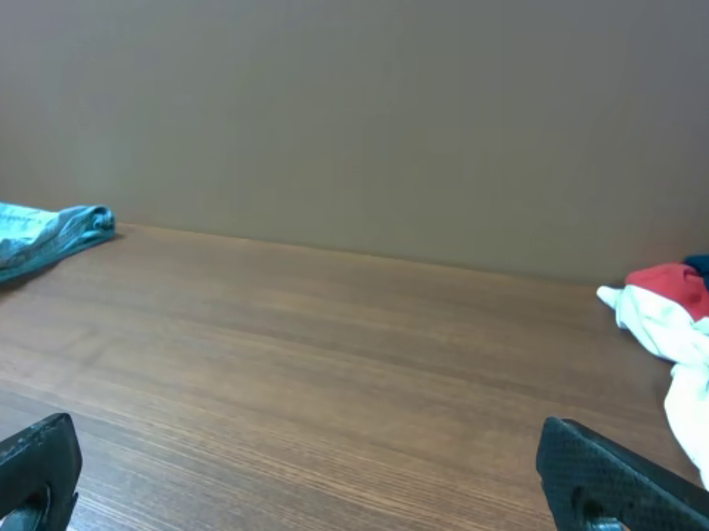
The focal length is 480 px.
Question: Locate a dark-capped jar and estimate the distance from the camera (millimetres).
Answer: not in view

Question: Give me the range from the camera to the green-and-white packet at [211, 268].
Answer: not found

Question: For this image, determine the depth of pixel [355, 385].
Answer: 412 millimeters

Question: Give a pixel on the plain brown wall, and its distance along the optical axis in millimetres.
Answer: [324, 120], 602 millimeters

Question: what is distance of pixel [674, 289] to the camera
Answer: 520 millimeters

